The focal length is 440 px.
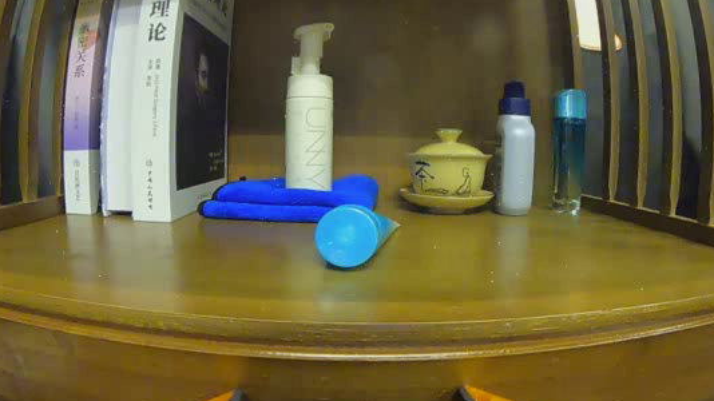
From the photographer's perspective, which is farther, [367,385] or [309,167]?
[309,167]

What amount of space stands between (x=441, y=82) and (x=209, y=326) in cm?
42.7

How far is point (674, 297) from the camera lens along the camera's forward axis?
15.7cm

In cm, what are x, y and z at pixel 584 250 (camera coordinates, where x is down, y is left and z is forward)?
(3.6, -14.7, 25.4)

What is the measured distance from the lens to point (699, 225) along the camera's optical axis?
0.849 ft

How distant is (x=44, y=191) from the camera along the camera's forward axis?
30.9 centimetres

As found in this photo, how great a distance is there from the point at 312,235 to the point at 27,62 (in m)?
0.283

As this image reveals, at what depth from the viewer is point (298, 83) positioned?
375 millimetres

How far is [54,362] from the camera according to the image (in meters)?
0.136

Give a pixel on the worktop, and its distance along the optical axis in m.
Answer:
(147, 269), 0.198 m

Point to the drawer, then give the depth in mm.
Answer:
(334, 382), 140 mm

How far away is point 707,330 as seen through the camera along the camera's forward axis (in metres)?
0.144

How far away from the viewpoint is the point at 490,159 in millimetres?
421

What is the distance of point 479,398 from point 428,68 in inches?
17.03

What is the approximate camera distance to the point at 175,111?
0.318 m

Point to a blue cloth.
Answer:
(292, 198)

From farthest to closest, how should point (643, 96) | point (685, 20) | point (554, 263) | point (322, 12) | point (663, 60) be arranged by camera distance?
point (322, 12) → point (643, 96) → point (663, 60) → point (685, 20) → point (554, 263)

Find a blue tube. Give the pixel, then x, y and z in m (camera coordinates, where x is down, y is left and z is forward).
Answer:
(354,235), at (0.020, 0.001, 0.216)

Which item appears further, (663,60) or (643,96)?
(643,96)

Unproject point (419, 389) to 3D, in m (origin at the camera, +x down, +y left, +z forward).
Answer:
(0.077, -0.022, 0.141)

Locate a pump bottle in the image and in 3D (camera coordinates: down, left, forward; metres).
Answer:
(308, 111), at (-0.090, 0.042, 0.376)

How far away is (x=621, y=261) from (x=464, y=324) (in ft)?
0.460

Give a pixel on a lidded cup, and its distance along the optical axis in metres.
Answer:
[449, 169], 0.381 metres
